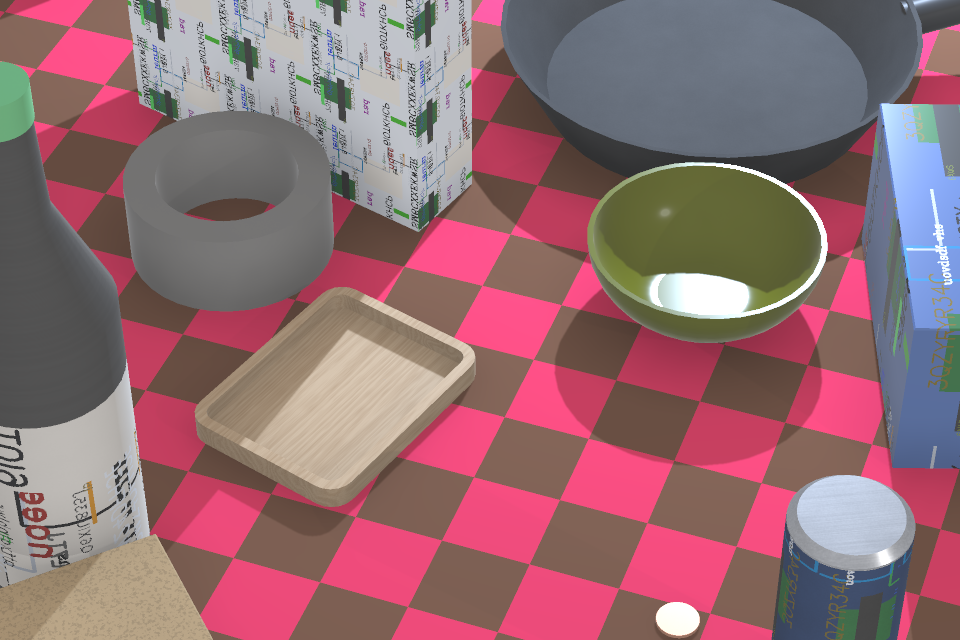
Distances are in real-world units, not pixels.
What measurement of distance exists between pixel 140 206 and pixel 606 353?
25.5 cm

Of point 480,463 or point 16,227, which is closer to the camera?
point 16,227

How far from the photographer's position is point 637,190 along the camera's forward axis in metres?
1.348

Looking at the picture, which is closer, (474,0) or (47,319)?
(47,319)

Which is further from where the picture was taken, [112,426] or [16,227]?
[112,426]

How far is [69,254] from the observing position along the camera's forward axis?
103.1cm

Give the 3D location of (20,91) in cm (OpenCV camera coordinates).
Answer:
(-17.8, -8.8, 97.7)

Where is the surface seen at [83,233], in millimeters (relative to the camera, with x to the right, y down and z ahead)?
(-216, -47, 1377)

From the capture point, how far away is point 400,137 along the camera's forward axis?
1.339 m

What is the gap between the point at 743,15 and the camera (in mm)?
1517

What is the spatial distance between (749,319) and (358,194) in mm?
245

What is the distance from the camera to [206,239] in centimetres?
130.0

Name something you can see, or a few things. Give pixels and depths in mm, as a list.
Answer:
- bowl (706, 250): 1359 mm

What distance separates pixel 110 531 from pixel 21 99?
226mm

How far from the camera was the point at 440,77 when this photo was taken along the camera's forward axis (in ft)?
4.355

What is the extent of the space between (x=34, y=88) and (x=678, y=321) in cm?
43.4

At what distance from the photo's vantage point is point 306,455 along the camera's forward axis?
1.248m

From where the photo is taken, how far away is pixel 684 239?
1.360 m
